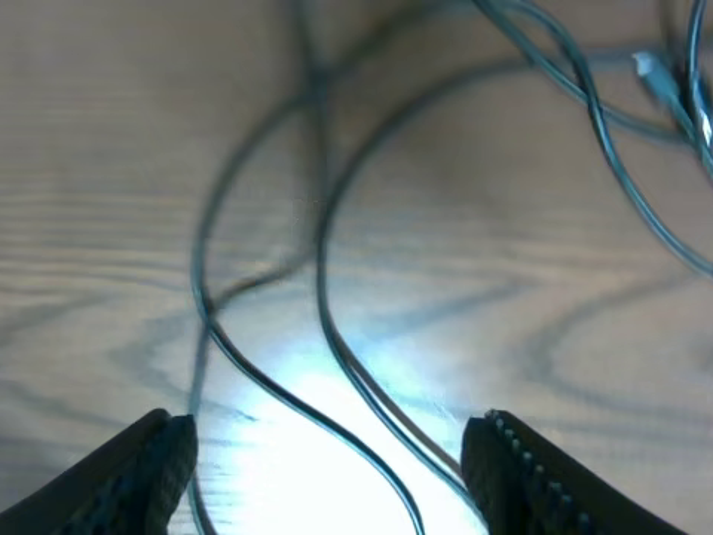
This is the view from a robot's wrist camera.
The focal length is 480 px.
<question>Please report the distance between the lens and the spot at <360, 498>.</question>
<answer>0.257 m</answer>
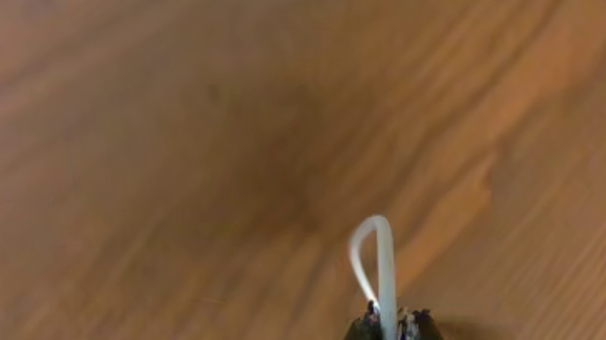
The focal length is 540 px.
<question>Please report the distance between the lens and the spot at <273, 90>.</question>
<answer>0.323 m</answer>
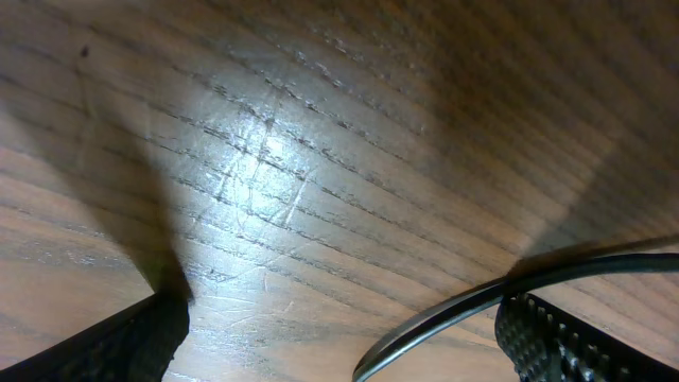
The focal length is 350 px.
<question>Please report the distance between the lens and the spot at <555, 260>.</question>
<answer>0.091 m</answer>
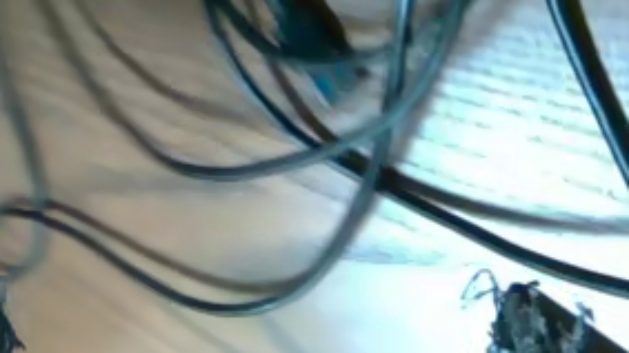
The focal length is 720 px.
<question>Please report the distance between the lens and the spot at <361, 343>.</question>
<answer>0.249 m</answer>
